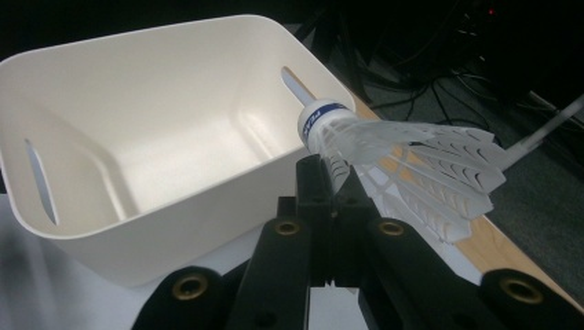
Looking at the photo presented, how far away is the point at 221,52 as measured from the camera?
34.8cm

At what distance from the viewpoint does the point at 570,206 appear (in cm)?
129.1

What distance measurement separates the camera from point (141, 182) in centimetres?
34.9

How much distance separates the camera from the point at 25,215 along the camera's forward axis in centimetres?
17.1

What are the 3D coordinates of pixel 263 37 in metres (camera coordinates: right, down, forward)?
(-0.032, -0.146, 0.345)

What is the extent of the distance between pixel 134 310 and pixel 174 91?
23.4 centimetres

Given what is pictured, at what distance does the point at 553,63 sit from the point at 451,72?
0.586 m

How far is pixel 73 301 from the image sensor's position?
0.892 ft

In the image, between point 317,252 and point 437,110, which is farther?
point 437,110

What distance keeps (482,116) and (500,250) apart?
1418 mm

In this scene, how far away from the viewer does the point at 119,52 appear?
0.922ft

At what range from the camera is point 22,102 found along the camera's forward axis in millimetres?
249

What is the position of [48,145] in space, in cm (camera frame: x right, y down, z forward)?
(-22.2, -1.8, 27.1)

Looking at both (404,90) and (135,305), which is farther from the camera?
(404,90)

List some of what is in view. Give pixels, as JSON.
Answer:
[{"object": "held shuttlecock", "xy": [405, 154]}]

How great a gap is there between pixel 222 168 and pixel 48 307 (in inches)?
8.33

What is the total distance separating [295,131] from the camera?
0.373 metres
